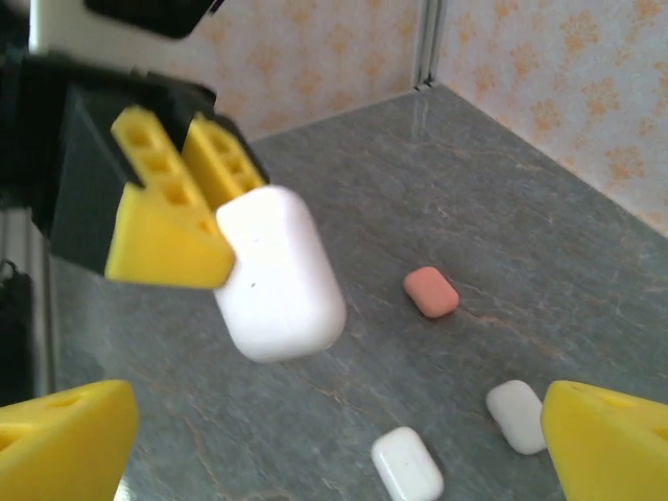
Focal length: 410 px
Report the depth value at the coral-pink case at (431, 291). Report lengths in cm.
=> 44.3 centimeters
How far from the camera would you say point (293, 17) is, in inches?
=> 26.2 inches
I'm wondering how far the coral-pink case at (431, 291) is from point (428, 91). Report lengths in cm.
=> 48.4 centimeters
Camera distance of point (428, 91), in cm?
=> 77.5 centimeters
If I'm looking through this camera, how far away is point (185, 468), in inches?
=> 13.8 inches
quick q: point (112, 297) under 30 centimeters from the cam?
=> no
